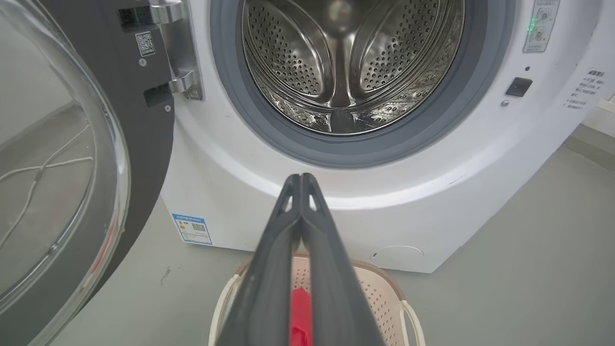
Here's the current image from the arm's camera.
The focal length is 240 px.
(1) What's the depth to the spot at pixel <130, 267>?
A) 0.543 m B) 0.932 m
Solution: A) 0.543 m
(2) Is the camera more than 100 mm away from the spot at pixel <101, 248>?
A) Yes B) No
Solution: A) Yes
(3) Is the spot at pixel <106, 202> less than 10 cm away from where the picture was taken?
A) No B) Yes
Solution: A) No
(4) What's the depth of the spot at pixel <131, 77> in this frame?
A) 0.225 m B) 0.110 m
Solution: A) 0.225 m
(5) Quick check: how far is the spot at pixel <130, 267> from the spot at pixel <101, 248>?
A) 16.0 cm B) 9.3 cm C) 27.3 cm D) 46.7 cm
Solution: D) 46.7 cm
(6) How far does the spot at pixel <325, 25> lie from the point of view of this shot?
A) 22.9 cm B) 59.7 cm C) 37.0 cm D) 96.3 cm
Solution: B) 59.7 cm
